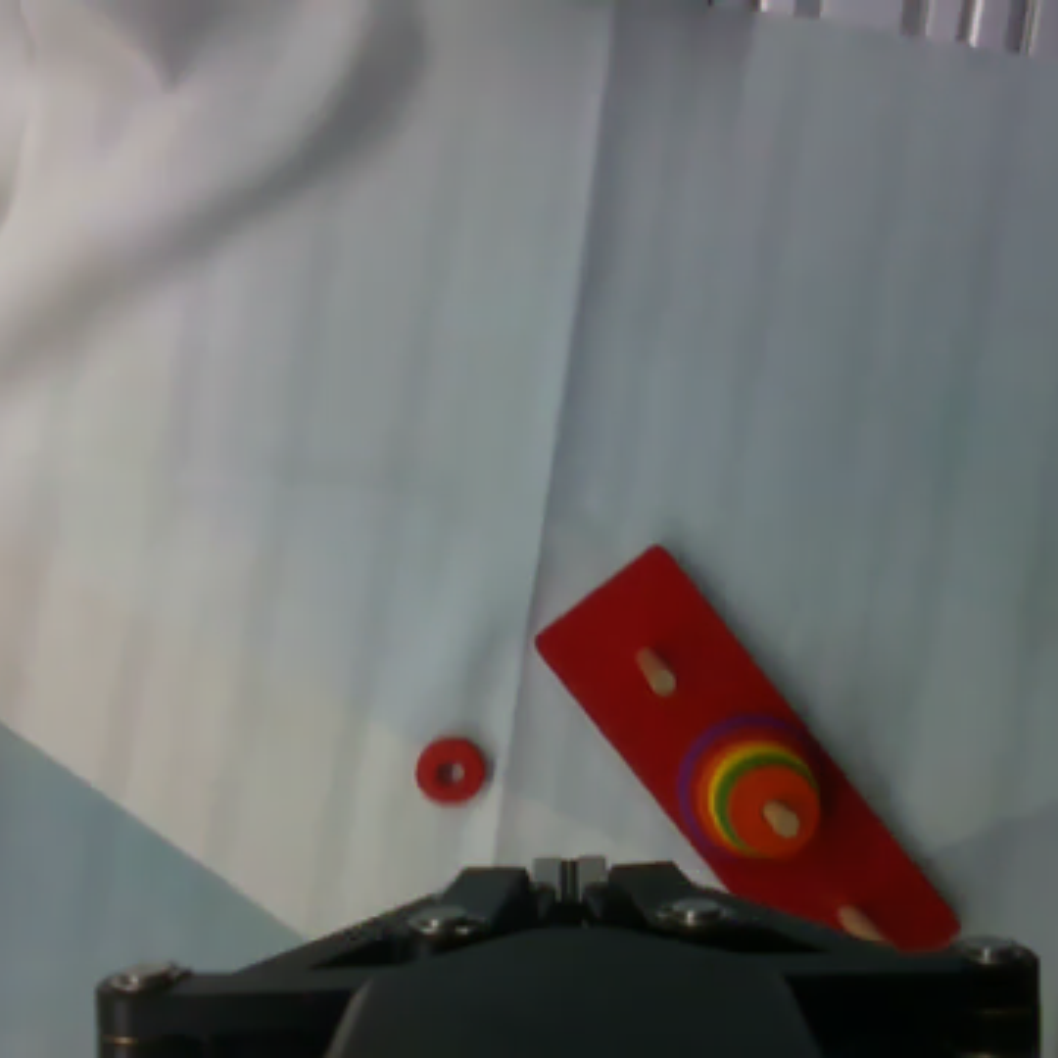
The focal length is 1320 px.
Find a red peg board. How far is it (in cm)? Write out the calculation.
Position in the image: (648, 612)
Edge pixels: (596, 592), (844, 906)
Size in pixels = √((844 − 596)² + (906 − 592)²) = 400 px
True size ≈ 14.3 cm
Distance from the camera = focal length × true size ÷ size in pixels = 1320 × 14.3 ÷ 400 = 47.2 cm
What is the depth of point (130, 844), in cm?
46.7
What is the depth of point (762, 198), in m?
0.483
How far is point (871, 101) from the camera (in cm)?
48.7
